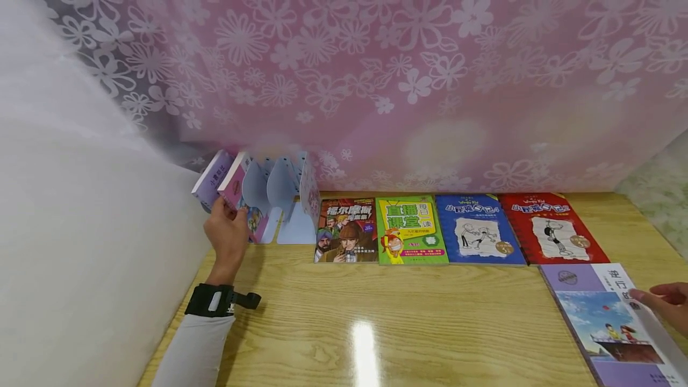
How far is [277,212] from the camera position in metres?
0.69

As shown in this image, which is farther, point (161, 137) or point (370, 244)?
point (370, 244)

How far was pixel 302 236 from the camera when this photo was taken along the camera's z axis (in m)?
0.63

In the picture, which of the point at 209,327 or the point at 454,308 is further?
the point at 454,308

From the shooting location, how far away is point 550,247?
1.767 feet

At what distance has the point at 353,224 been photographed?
641 millimetres

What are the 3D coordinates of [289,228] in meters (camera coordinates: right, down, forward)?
(-0.127, 0.097, 0.660)

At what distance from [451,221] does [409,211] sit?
0.10m

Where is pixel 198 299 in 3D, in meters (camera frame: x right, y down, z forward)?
(-0.233, 0.192, 0.426)

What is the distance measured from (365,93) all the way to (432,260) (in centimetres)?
39.7

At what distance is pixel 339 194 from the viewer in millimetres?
718

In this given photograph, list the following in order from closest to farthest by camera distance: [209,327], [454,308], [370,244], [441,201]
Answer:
[209,327]
[454,308]
[370,244]
[441,201]

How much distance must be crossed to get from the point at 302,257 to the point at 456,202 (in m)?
0.41

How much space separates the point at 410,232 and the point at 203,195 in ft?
1.50

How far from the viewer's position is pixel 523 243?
1.811ft

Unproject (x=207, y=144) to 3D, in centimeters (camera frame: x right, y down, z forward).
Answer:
(-29.7, -12.2, 58.3)

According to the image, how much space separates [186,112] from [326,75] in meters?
0.27

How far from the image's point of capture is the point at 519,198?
637mm

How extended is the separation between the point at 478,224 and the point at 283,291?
465 mm

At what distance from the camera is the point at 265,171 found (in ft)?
2.13

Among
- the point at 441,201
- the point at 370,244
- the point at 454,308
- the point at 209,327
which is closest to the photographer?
the point at 209,327

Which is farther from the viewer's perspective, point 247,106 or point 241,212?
point 241,212

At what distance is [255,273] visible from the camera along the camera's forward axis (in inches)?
22.91
